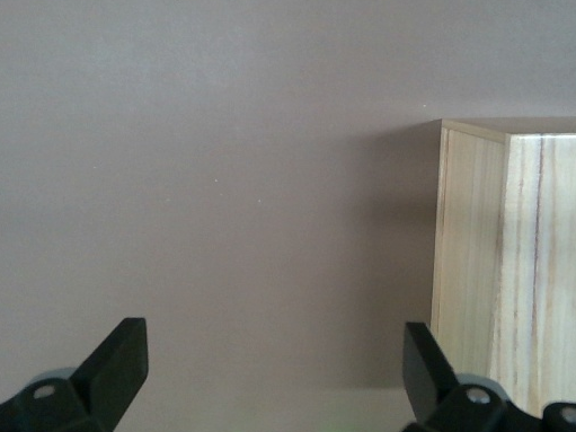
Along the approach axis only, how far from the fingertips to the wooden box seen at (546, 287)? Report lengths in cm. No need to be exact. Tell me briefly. 24 cm.
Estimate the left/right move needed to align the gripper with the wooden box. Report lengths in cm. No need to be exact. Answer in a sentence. It comes to 24 cm right.
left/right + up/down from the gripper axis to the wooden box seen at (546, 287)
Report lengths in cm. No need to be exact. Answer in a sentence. It's 24 cm right and 6 cm down.
